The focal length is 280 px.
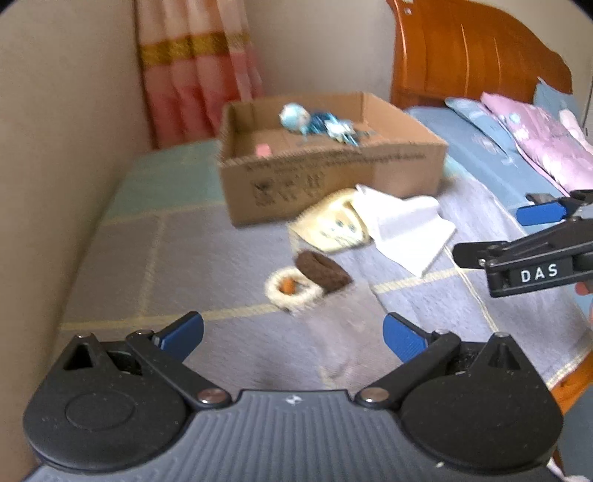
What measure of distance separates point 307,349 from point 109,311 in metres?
0.184

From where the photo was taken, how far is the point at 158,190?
349 mm

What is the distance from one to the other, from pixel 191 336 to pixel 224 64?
0.715 meters

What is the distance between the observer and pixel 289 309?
0.695 feet

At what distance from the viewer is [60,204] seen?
24.3 centimetres

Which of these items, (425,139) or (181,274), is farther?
(425,139)

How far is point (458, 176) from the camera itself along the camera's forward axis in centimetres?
35.0

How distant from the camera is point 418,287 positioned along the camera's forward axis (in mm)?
223

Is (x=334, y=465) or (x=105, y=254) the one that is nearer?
(x=334, y=465)

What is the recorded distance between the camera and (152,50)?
48.9cm

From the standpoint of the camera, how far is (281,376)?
0.175 meters

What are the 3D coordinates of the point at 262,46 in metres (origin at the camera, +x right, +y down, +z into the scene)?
(-0.119, -0.790, 0.863)

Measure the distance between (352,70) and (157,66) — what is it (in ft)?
2.723

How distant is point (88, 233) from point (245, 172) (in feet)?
0.825

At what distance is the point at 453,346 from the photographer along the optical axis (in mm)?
79

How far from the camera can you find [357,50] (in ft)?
3.069

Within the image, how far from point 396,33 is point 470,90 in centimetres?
44.8

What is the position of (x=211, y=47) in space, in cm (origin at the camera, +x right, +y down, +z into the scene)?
(-20.7, -50.8, 53.8)

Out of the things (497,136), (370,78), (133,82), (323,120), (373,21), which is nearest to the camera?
(323,120)

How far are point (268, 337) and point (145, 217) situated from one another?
22.5 centimetres

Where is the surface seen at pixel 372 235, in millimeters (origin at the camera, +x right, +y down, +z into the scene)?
(72, -12, 246)

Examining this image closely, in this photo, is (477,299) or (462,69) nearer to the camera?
(477,299)

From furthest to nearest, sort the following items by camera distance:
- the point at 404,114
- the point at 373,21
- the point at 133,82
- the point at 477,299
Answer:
the point at 373,21, the point at 133,82, the point at 404,114, the point at 477,299
